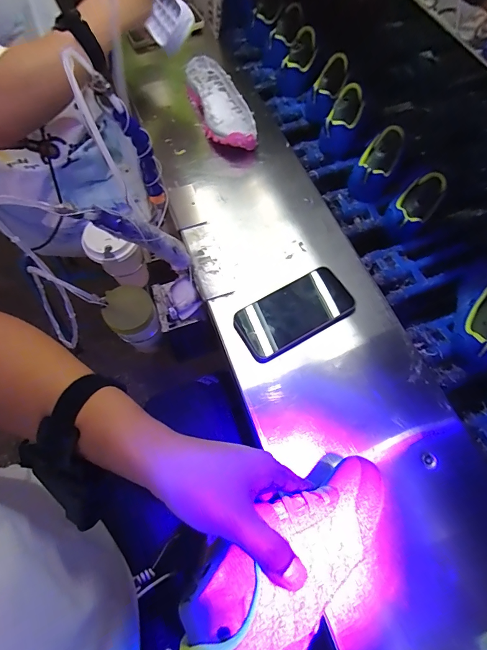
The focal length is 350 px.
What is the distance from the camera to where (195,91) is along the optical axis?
66.4 cm

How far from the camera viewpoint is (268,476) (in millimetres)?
263

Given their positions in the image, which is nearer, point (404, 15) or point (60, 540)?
point (60, 540)

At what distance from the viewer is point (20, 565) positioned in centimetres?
25.7

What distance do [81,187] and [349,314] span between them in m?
0.58

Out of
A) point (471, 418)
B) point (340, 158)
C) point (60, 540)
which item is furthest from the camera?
point (340, 158)

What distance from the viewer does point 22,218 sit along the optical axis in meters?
0.68

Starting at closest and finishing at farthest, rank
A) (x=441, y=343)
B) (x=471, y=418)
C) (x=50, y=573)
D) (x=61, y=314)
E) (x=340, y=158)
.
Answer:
(x=50, y=573), (x=471, y=418), (x=441, y=343), (x=340, y=158), (x=61, y=314)

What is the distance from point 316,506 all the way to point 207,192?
0.50m

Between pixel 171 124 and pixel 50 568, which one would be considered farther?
pixel 171 124

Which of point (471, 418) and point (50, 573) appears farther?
point (471, 418)

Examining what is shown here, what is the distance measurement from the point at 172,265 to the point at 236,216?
0.458 ft

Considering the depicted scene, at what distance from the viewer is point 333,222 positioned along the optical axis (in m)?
0.57

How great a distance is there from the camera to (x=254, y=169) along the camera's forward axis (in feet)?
2.00

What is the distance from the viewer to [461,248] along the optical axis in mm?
592

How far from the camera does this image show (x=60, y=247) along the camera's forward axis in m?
0.74

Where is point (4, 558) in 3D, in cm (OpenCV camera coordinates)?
(-17.1, 16.7, 24.7)

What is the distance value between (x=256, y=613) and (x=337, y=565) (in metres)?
0.07

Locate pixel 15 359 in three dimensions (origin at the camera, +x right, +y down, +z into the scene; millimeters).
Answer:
(-209, 32, 317)

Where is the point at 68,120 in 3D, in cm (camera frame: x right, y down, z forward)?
(-32.6, -37.9, 64.2)

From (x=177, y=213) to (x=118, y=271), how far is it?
153 millimetres

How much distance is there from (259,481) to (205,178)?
0.51m

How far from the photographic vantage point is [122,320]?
0.52m
